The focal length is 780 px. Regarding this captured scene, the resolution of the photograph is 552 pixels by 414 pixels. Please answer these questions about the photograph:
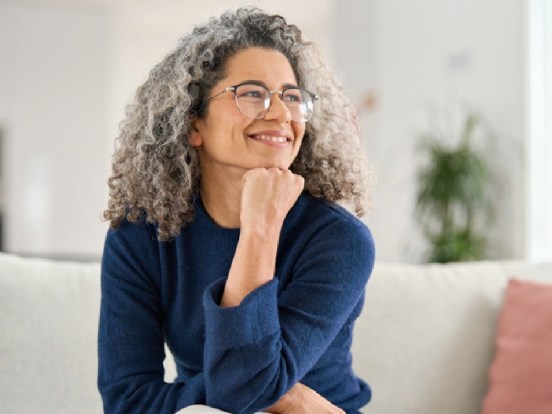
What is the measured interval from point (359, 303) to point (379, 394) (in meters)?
0.55

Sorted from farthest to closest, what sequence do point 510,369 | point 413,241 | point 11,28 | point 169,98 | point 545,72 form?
1. point 11,28
2. point 413,241
3. point 545,72
4. point 510,369
5. point 169,98

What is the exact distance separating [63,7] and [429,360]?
5.78 m

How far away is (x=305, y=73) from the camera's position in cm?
151

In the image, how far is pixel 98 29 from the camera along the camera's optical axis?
7.02 meters

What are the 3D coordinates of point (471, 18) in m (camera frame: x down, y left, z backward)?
(-1.07, -1.11, -4.39)

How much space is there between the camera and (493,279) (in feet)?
7.18

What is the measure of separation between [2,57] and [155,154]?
18.9 feet

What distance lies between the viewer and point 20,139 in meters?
6.74

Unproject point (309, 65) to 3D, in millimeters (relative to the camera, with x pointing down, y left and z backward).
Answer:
(-275, -66, -1513)

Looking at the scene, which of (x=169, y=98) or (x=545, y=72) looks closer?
(x=169, y=98)

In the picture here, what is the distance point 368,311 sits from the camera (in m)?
2.03

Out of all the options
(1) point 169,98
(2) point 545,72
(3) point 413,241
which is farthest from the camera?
(3) point 413,241

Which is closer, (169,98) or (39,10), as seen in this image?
(169,98)

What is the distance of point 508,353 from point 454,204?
7.80ft

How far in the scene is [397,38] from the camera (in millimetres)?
5200

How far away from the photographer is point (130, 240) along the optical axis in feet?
4.86

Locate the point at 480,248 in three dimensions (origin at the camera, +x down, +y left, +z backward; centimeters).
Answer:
(22, -110, -416)

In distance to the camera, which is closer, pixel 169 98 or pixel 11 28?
pixel 169 98

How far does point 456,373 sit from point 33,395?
1.06 metres

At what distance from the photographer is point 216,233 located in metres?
1.46

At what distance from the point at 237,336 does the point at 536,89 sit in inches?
126

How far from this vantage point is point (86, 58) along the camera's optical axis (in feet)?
22.9
